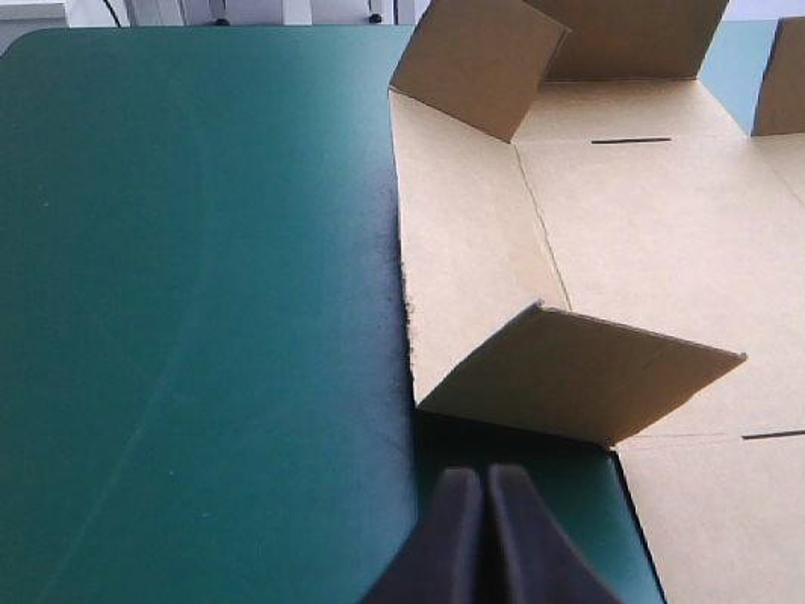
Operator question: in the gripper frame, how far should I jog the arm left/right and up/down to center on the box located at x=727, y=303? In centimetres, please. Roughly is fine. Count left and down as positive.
[-14, 6]
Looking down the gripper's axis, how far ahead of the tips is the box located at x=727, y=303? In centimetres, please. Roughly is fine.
29
